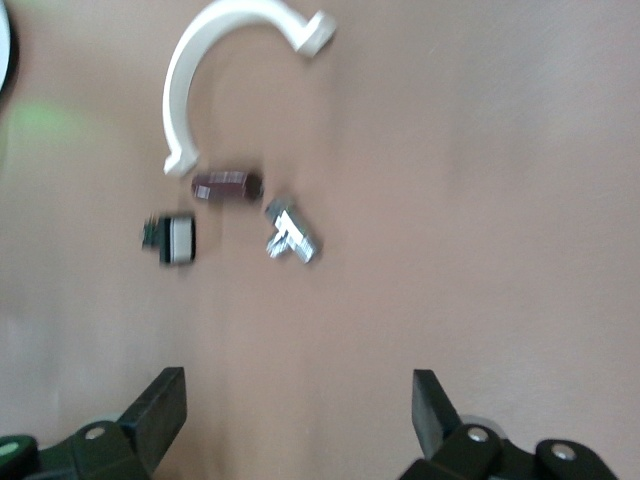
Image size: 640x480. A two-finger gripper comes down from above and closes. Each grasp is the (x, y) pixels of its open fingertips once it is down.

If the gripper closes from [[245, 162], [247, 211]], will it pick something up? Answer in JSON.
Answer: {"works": true}

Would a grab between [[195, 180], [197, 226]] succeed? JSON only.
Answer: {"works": false, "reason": "slips"}

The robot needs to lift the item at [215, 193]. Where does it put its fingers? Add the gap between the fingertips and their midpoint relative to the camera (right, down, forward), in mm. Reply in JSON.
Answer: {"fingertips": [[231, 162], [231, 211]], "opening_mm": 45, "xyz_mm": [-86, -54, 366]}

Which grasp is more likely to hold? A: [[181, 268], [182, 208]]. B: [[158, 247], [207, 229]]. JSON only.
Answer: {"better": "A", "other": "blocked"}

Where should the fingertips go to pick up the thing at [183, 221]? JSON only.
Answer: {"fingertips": [[182, 199], [182, 277]]}

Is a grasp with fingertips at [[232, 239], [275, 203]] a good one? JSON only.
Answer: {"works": false, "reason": "finger_hits_object"}

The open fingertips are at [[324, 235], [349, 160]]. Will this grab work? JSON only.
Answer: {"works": false, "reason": "misses"}

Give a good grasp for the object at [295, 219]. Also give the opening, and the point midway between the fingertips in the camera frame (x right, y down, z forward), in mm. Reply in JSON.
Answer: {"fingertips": [[266, 253], [312, 216]], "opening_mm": 58, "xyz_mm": [-30, -8, 346]}

